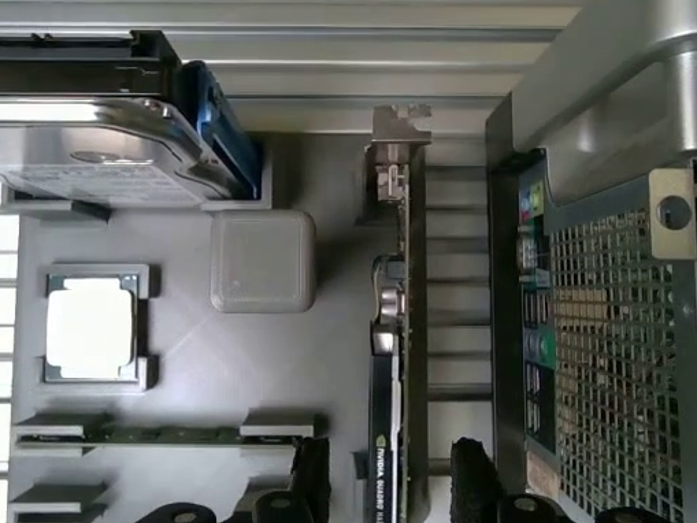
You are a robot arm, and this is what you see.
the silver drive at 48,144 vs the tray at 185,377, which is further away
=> the tray
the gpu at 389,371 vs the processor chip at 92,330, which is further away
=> the processor chip
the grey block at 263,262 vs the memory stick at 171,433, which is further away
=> the memory stick
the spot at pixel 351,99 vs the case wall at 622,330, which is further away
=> the spot at pixel 351,99
